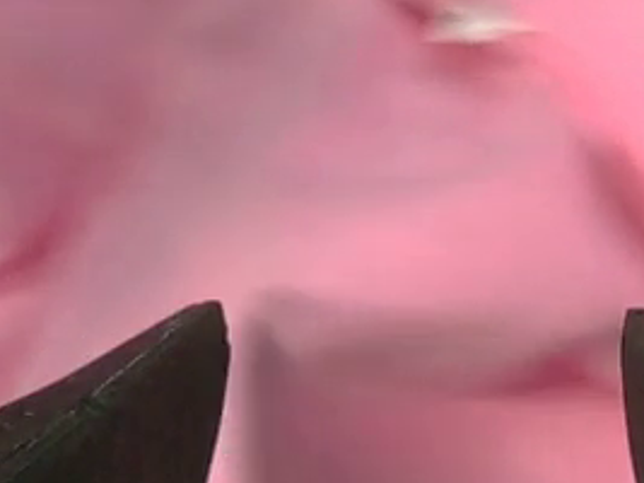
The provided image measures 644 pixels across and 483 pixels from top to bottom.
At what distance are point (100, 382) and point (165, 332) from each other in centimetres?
2.0

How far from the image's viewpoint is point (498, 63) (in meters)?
0.171

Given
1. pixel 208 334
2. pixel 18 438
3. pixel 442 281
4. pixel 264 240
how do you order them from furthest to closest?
pixel 264 240
pixel 442 281
pixel 208 334
pixel 18 438

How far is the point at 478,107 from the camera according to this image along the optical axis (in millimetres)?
172

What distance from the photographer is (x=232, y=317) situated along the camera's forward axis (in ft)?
0.599

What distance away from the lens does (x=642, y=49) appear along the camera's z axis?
0.154 m

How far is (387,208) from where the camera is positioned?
17.4 cm

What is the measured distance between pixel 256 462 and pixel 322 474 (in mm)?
12

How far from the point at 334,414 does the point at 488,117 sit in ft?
0.200

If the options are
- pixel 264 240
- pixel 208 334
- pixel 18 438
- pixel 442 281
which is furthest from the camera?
pixel 264 240

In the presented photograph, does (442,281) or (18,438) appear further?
(442,281)

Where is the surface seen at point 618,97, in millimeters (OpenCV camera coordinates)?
(50, -24, 156)

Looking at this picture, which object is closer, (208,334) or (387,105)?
(208,334)

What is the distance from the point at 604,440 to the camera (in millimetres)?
164

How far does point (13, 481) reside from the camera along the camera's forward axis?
86 mm

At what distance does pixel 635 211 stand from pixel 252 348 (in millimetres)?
74

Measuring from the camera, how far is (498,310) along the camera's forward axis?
0.526 feet

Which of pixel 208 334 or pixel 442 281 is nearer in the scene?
pixel 208 334

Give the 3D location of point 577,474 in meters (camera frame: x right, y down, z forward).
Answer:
(0.045, 0.041, 0.164)

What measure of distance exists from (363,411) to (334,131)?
0.054 m

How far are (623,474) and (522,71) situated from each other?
7.4 centimetres

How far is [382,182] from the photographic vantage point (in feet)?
0.581

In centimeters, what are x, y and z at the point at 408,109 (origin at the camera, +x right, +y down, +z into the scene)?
(1.7, -2.5, 18.0)
